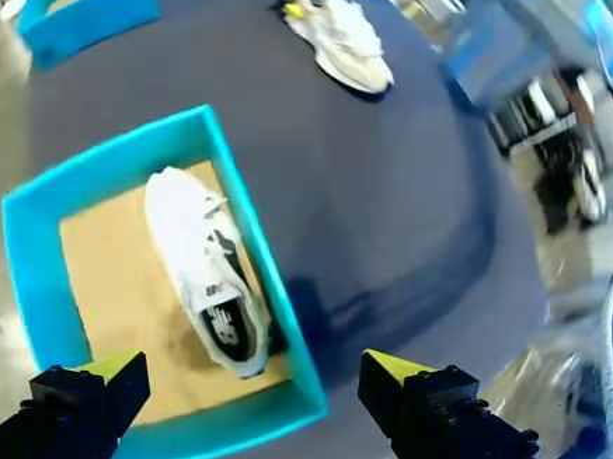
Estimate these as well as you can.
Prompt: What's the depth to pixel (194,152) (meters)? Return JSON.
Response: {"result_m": 0.393}

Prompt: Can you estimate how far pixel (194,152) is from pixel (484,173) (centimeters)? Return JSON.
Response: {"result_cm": 60.3}

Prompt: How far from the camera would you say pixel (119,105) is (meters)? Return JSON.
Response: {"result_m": 0.423}

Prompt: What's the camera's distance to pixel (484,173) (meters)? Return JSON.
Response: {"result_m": 0.585}

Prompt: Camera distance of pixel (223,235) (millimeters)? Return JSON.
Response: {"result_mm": 363}

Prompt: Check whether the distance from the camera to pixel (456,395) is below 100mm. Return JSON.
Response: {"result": true}

